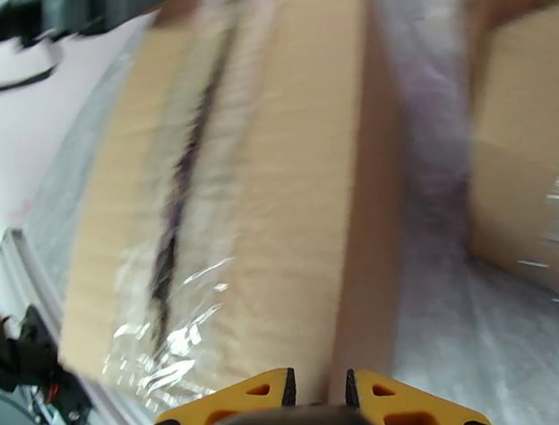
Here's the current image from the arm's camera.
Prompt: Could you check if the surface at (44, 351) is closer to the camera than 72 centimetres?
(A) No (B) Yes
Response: B

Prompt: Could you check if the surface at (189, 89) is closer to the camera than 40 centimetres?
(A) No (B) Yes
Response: B

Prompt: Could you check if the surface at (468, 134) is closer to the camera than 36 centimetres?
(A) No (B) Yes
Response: B

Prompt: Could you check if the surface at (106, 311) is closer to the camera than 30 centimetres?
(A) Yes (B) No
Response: A

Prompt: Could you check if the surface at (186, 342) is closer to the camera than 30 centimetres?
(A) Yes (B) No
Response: A

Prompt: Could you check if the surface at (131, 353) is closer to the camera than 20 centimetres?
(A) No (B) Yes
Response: B

